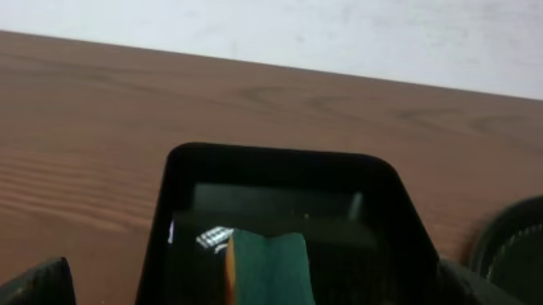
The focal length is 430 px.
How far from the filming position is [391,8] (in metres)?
0.536

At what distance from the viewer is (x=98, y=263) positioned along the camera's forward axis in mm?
290

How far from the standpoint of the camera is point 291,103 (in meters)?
0.509

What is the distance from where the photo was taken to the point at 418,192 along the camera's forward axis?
40.2 centimetres

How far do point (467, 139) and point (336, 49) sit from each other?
0.646 feet

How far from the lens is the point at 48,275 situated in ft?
0.283

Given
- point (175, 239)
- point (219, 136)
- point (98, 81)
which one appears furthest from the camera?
point (98, 81)

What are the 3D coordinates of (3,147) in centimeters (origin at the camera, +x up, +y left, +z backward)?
(0.5, 24.3, -37.5)

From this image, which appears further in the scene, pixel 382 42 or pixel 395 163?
pixel 382 42

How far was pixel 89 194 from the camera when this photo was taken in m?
0.342

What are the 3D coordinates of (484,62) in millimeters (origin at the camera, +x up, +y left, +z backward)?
(120, -282, -576)

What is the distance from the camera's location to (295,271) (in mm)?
269

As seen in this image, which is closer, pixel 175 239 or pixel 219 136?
pixel 175 239

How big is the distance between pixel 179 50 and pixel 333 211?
337mm

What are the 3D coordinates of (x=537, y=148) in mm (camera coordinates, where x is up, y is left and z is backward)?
(5, -298, -495)

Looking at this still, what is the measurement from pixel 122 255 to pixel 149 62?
323 mm

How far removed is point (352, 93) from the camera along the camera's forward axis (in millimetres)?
552

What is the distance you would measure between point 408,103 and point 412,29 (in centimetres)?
9.6

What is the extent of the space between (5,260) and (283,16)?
410 millimetres

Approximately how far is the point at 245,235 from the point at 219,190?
8.3 cm

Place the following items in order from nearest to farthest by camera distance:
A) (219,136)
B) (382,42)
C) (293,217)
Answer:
(293,217) → (219,136) → (382,42)

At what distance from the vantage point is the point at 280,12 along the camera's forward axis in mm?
542

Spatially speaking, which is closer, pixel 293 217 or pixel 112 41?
pixel 293 217
